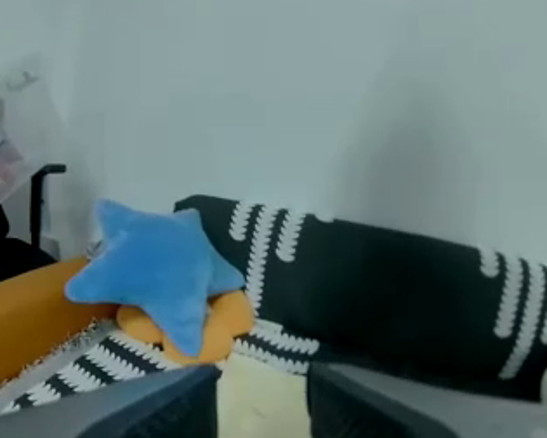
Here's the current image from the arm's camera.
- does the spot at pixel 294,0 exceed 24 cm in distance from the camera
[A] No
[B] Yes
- B
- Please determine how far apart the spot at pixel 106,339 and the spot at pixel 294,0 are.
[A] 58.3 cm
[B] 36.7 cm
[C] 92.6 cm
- C
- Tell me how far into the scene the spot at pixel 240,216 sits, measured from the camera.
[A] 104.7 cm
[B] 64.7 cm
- B
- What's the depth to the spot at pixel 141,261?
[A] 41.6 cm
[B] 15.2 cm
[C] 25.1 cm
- A
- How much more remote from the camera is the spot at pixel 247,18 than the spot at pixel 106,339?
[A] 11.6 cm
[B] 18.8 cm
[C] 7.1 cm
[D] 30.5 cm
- B
